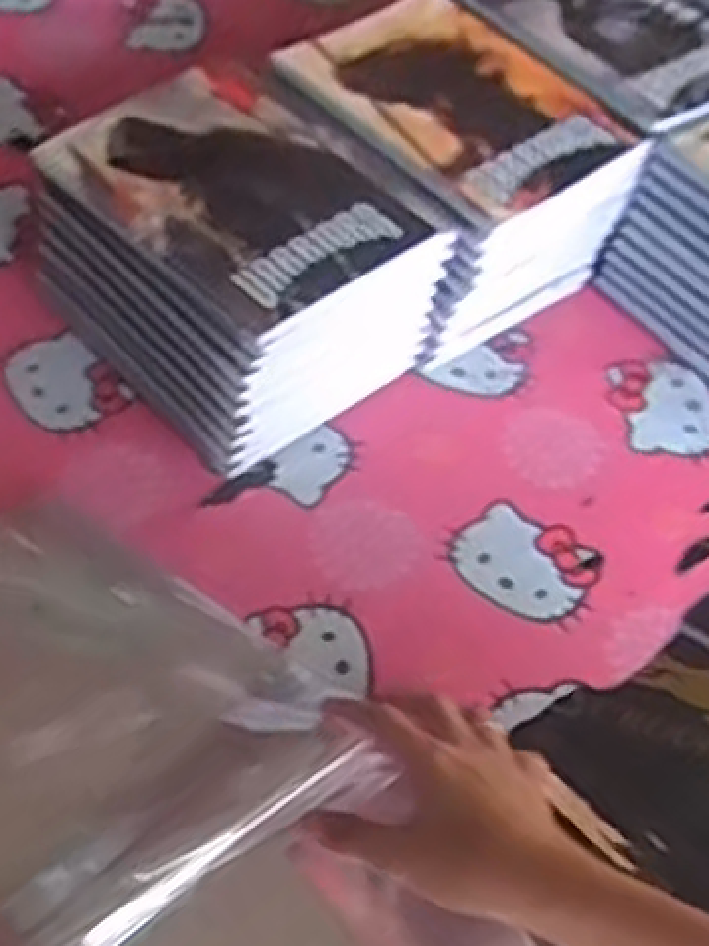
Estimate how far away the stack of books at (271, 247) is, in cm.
76.3
